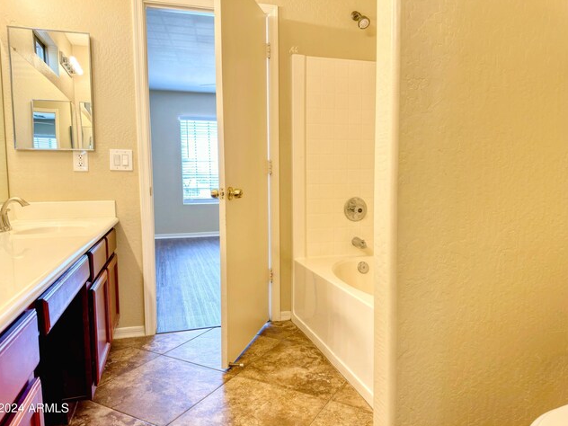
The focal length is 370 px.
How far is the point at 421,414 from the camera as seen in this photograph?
3.03 ft

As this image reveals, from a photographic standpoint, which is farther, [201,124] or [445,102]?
[201,124]

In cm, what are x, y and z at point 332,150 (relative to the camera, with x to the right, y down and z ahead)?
(33, -43, 250)

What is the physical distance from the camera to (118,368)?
1936 millimetres

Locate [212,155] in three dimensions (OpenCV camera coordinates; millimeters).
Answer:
(-1233, -1001, 6330)

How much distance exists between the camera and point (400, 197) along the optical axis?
84 centimetres

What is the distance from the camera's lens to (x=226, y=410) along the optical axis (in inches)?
62.6

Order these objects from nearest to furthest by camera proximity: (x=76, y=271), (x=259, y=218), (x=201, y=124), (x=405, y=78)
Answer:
(x=405, y=78), (x=76, y=271), (x=259, y=218), (x=201, y=124)

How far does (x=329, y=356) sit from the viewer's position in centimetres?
203

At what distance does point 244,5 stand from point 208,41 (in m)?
2.16

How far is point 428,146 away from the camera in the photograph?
851mm

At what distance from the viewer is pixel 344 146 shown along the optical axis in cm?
252

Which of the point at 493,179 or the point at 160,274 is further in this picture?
the point at 160,274

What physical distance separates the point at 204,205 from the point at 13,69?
4377 mm

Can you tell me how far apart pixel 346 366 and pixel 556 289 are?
1084 mm

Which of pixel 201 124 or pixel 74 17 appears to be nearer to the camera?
pixel 74 17

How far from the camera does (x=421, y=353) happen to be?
91 cm

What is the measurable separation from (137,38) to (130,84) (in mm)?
269

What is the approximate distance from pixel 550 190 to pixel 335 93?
170cm

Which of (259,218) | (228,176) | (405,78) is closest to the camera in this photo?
(405,78)

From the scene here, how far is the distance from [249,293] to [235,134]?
2.99 ft

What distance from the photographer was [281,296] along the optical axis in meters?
2.57

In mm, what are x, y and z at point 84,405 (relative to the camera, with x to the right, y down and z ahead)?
(-875, 848, 1616)
